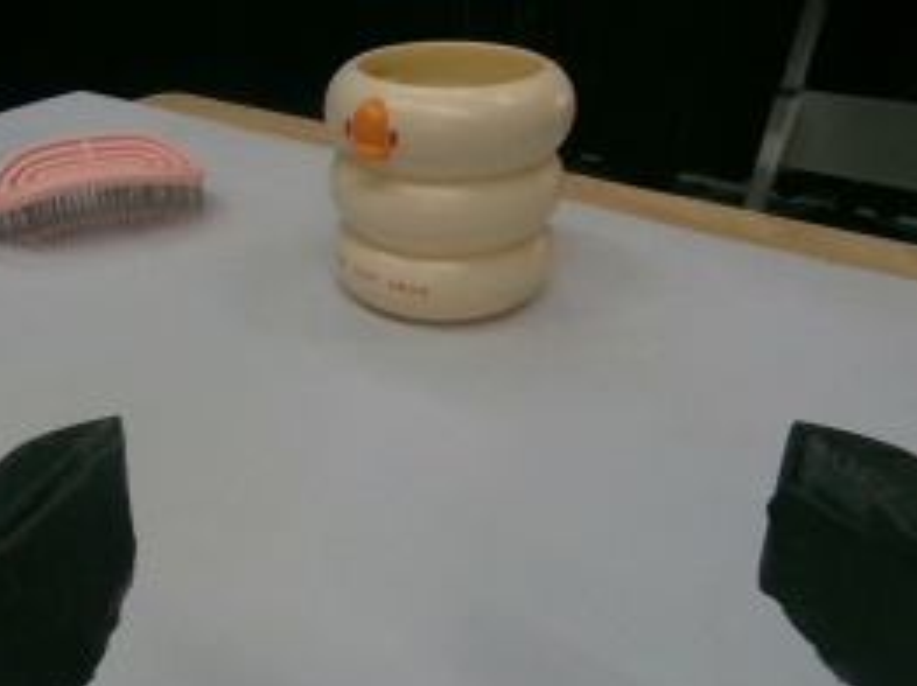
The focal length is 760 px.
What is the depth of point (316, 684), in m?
0.195
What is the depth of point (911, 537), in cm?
6.9
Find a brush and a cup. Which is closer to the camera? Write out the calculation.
Brush: at (64, 187), depth ≈ 39.5 cm
Cup: at (446, 173), depth ≈ 29.0 cm
Compare the depths: 29.0 < 39.5
Closer: cup
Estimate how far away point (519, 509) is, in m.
0.244
